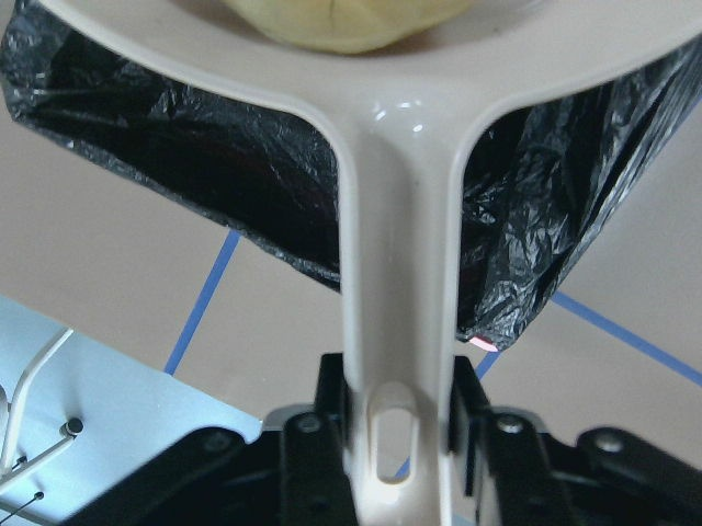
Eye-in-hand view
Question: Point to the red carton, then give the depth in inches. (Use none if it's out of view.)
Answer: none

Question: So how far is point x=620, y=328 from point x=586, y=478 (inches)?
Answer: 14.2 inches.

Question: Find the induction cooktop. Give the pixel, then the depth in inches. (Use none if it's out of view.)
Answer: none

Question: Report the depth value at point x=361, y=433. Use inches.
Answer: 5.5 inches.

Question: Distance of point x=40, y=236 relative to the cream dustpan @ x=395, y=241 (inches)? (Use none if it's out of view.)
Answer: 16.6 inches.

